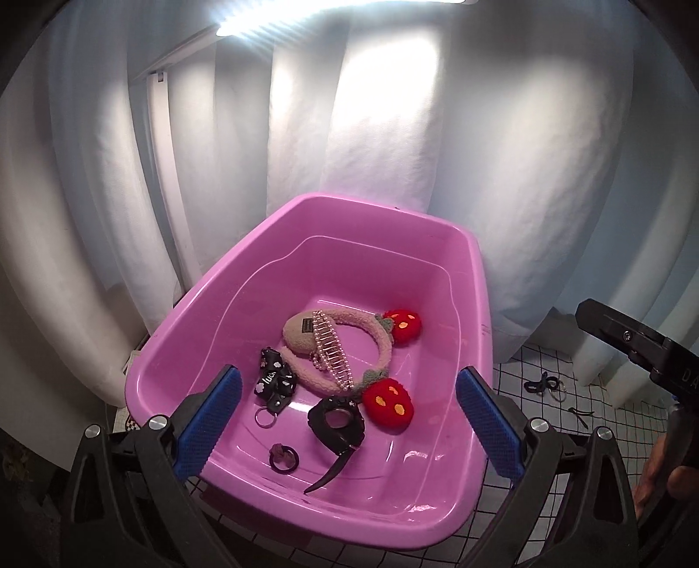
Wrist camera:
Query: What's the depth to the point at (314, 219)? Reply in plain English.
Result: Relative to the camera, the point at (314, 219) sits at a depth of 374mm.
Query: Measure how much further back the point at (569, 308) is relative to the point at (350, 135). Reply in plain English.
Result: Seen from the camera, the point at (569, 308) lies further off than the point at (350, 135) by about 66mm.
Query: How far is the point at (430, 116) from the point at (350, 135)? Reply in plain English.
Result: The estimated distance from the point at (350, 135) to the point at (430, 116) is 103mm.
Query: Which has the larger depth value, the point at (336, 154) or the point at (430, 116)? Reply in plain English.
Result: Of the pair the point at (336, 154) and the point at (430, 116), the one farther out is the point at (336, 154).
Query: What depth would a depth sensor at the camera report for the point at (150, 285)? Reply in plain English.
Result: The camera sees the point at (150, 285) at a depth of 284mm.
